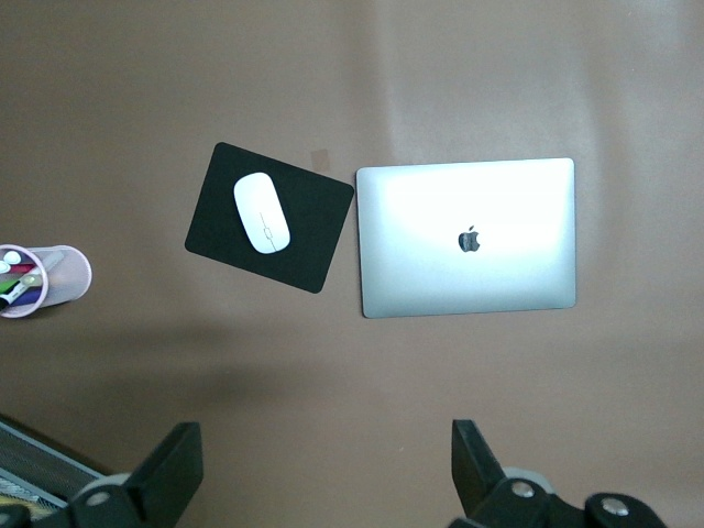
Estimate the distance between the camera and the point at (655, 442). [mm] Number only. 621
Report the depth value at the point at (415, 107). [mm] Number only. 592
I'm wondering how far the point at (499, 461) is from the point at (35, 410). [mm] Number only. 699
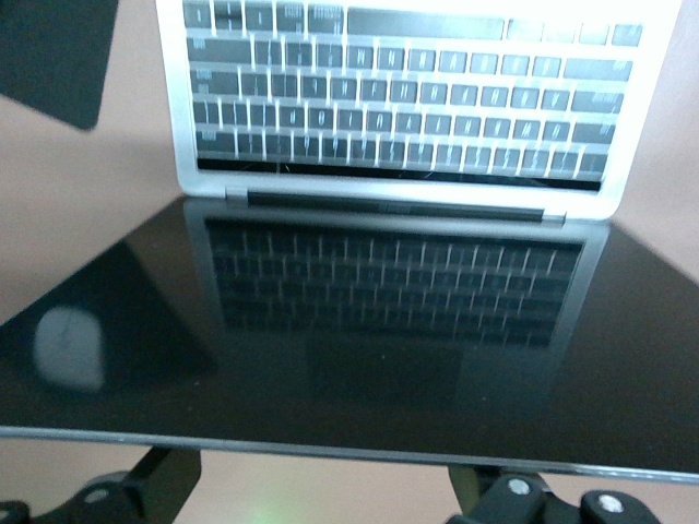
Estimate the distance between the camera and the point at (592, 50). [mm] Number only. 248
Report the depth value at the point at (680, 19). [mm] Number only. 245
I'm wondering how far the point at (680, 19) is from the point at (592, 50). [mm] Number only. 51
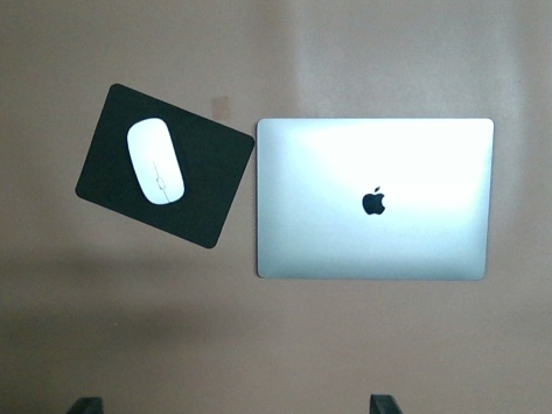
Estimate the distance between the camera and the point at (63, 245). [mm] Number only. 624
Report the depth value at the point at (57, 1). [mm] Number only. 602
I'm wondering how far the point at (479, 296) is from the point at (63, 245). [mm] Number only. 576
